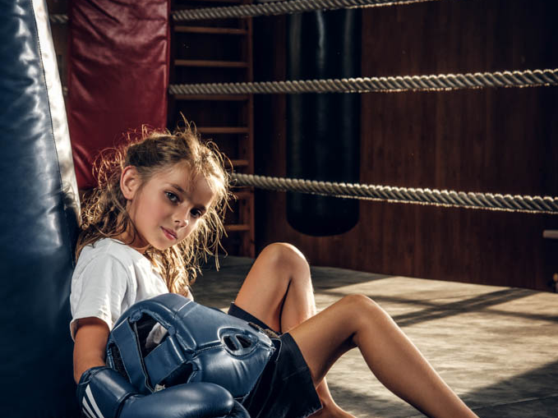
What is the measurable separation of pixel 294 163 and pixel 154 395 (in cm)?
220

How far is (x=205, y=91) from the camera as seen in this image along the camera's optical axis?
130 inches

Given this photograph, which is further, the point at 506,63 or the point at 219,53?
the point at 219,53

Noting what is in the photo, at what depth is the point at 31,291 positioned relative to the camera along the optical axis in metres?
1.59

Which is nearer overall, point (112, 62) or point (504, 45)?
point (112, 62)

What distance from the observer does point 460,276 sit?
473cm

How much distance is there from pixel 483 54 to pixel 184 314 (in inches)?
134

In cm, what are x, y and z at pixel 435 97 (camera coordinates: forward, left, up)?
(477, -71, 51)

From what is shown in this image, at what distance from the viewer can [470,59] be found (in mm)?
4607

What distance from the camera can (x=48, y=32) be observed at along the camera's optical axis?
5.62ft

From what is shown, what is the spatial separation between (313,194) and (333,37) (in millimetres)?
520

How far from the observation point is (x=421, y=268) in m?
4.93

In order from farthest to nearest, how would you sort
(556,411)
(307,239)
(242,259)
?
(307,239)
(242,259)
(556,411)

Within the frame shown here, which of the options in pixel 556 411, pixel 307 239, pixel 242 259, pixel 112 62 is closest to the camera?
pixel 556 411

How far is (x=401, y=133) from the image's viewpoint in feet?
16.2

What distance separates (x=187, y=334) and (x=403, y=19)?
3.69 m

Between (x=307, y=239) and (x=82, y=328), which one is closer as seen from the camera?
(x=82, y=328)

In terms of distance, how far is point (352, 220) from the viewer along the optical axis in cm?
348

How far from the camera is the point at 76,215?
5.61ft

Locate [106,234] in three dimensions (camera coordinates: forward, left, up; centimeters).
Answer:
(165, 28, -4)

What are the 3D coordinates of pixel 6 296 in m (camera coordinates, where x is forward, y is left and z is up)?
(1.57, 0.42, -0.14)

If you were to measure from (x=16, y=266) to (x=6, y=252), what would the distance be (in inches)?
1.0

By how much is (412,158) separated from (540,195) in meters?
0.74
